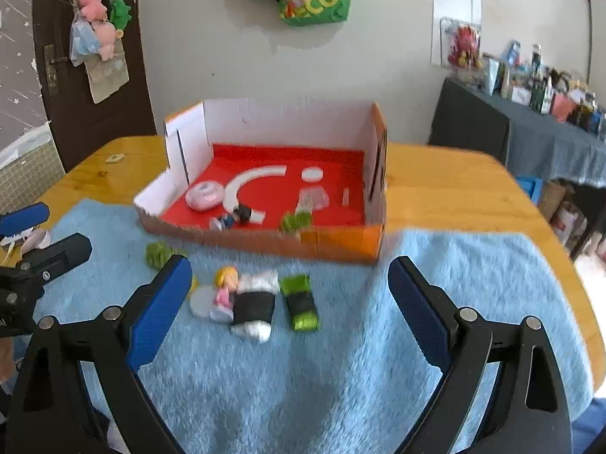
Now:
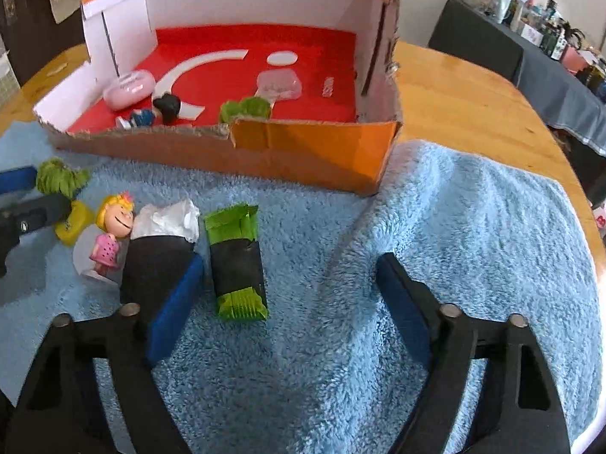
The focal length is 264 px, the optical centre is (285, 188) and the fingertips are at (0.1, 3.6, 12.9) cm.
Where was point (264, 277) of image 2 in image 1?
[317, 310]
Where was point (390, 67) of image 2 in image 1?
[382, 188]
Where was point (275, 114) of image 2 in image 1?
[315, 221]
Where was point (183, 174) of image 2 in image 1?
[259, 257]
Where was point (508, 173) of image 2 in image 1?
[473, 238]
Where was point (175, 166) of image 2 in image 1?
[253, 251]
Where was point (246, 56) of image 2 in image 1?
[286, 172]
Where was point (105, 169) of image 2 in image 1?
[200, 251]
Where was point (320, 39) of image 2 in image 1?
[338, 157]
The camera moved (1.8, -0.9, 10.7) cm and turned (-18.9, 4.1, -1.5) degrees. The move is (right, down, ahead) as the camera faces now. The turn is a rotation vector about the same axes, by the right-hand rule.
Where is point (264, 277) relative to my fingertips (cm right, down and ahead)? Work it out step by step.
Same point in image 1: (317, 310)
Lens distortion: too large to triangulate
Depth by eye ≈ 11.4 cm
Right of the camera ≈ -0.9 cm
Down from the camera ≈ 4.0 cm
From the fingertips = (right, down, depth) - fingertips = (-0.9, 4.0, 11.4) - (0.1, 3.6, 12.9) = (-1.0, 0.4, -1.5) cm
Would closing now pinch that exact spot? yes
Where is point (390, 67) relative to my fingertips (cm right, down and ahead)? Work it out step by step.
Same point in image 1: (382, 188)
Lens distortion: too large to triangulate
Depth by eye ≈ 13.6 cm
Right of the camera ≈ 6.3 cm
Down from the camera ≈ -7.2 cm
From the fingertips = (right, down, depth) - fingertips = (6.3, -7.2, 13.6) - (0.1, 3.6, 12.9) = (6.2, -10.8, 0.7) cm
Would closing now pinch that exact spot? no
